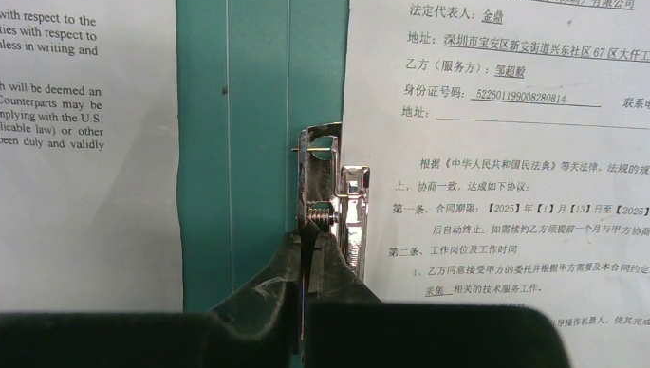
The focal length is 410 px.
Find the depth of the spring clip near (331, 181). Give it in centimetres. Leave out the unit.
15.1
The folder near (255, 105) is how far from the camera? Give it in centimetres. Leave out the unit.
14.8
Give me the range from the camera to the spot at pixel (556, 38). Give it in centimetres. Leave out the unit.
15.4
Where along the depth axis is the spot at pixel (525, 212), counting from the camera? Give it in centimetres. Leave out the unit.
16.9
I'm trying to tell which is farther from the camera, the spot at pixel (128, 138) or the spot at pixel (614, 205).
spot at pixel (614, 205)
I need to know if the spot at pixel (237, 97) is closer than 6 centimetres to the camera.
No.
